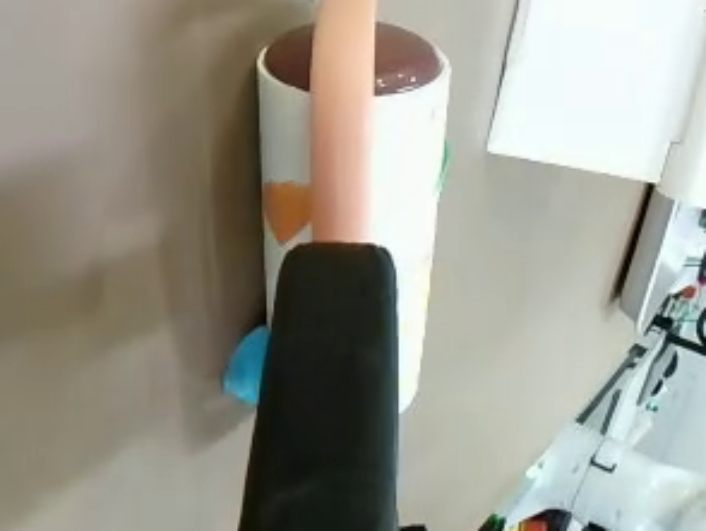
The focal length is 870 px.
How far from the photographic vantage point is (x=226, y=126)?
0.206 m

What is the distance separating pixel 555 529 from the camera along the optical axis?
4.151 feet

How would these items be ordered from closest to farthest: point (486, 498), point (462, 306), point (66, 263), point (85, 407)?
point (66, 263) → point (85, 407) → point (462, 306) → point (486, 498)

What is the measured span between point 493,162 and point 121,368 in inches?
8.61

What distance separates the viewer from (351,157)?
159 mm

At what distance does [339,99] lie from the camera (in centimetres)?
15.7

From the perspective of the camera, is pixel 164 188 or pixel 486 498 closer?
pixel 164 188

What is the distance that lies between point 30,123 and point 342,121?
58 millimetres

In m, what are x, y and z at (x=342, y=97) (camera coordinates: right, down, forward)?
(-0.002, -0.031, 0.158)

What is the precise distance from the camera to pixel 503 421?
58.2cm

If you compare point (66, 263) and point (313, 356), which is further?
point (66, 263)

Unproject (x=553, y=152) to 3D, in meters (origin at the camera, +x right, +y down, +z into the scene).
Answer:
(0.086, -0.048, 0.362)

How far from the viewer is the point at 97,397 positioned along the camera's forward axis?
19.9cm

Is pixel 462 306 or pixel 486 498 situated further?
pixel 486 498

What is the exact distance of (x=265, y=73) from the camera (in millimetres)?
192

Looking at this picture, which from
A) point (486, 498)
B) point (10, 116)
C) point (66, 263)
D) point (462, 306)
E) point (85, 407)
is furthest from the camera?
point (486, 498)

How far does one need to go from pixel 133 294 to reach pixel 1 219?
0.048 metres

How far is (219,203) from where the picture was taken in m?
0.214

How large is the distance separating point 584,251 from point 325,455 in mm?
529

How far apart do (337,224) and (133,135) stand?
5.1 centimetres

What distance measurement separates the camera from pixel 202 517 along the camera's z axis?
0.873ft

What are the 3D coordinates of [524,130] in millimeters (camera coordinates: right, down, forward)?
(72, -56, 356)

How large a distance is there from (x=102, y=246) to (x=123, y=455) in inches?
2.52
